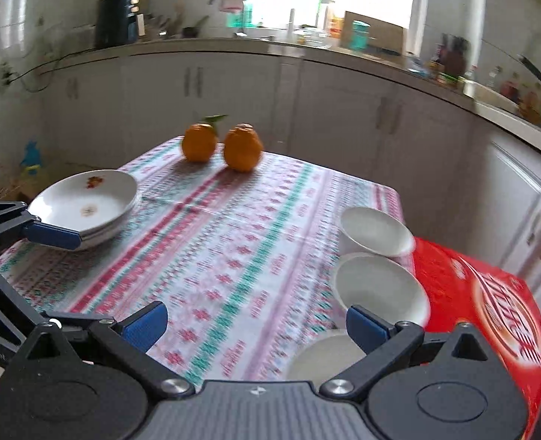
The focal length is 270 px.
### the spot at (x=93, y=103) vs the spot at (x=447, y=321), which is further away
Tell me briefly.
The spot at (x=93, y=103), it's more distant.

### Tell me the distance between the camera and the tablecloth at (x=237, y=253). (in cm) No need to be exact. Tell me briefly.
Depth: 35 centimeters.

### how far away is the tablecloth at (x=237, y=253) from the spot at (x=93, y=103)
(in cm) No need to be exact. Tell me briefly.
~147 centimeters

### checking depth order, the spot at (x=392, y=340) or the spot at (x=396, y=155) nearer the camera? Tell me briefly.
The spot at (x=392, y=340) is in front.

### What distance is the spot at (x=431, y=343) from the camera at in cm? No need to be exact. Tell me briefly.
Estimated at 8 centimeters.

### Estimate depth: the spot at (x=287, y=348). (in cm) No need to be exact. Tell me briefly.
Close to 24 centimeters.

### Depth to the spot at (x=239, y=112), please. (in cm) No need to be exact. Tell me briefly.
The camera is 113 centimeters from the spot at (x=239, y=112).

### Roughly how far is the spot at (x=396, y=155) from the spot at (x=392, y=340) in the actual scene in cm? No need to be exact. Tell me briefly.
Somewhere around 113 centimeters.

